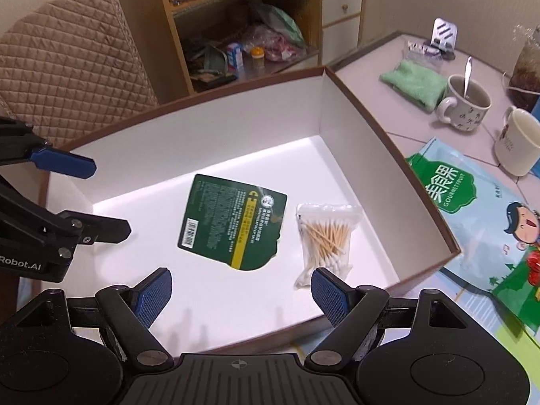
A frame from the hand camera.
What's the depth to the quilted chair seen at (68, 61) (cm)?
66.2 cm
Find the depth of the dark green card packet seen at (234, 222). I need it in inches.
12.9 in
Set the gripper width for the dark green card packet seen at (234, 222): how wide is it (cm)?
11.3 cm
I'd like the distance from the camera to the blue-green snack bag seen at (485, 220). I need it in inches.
9.8 in
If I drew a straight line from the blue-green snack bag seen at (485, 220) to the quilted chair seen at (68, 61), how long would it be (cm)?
95.5 cm
